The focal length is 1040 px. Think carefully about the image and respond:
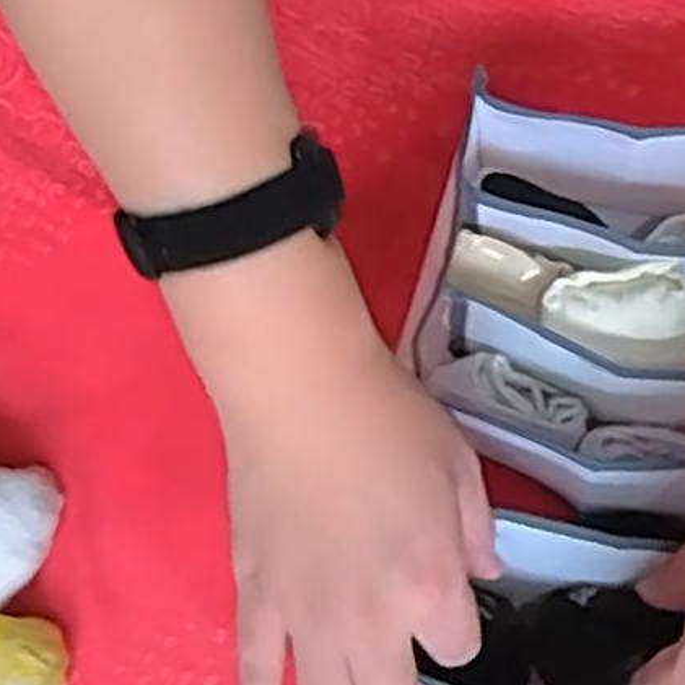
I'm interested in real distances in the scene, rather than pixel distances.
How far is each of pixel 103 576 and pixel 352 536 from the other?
0.736 feet

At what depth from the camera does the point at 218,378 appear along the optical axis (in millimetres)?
360

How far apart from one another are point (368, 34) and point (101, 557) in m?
0.323

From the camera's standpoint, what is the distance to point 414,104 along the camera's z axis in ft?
1.952

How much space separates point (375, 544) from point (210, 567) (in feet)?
0.668

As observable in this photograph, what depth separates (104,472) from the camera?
0.560 meters

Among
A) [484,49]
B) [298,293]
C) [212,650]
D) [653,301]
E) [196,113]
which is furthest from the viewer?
[484,49]

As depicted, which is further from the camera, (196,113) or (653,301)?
(653,301)

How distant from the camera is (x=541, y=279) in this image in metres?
0.492

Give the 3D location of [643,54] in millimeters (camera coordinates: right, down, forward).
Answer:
(175, -168, 584)

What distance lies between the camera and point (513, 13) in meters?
0.600

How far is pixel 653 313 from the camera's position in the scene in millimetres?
453

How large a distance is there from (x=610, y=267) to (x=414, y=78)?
0.629 feet

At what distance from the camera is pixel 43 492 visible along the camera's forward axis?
538 millimetres

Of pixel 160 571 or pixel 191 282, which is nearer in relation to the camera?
pixel 191 282

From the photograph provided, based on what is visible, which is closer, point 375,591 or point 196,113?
point 196,113

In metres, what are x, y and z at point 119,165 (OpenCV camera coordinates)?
(-0.067, -0.055, 0.326)

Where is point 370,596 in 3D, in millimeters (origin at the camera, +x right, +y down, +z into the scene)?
(10, 87, 366)

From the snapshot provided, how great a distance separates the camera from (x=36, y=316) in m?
0.588

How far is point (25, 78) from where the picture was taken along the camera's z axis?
2.069 feet

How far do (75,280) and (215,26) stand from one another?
30.0 cm

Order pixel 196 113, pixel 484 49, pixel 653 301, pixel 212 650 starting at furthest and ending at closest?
pixel 484 49, pixel 212 650, pixel 653 301, pixel 196 113

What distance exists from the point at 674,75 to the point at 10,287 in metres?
0.391
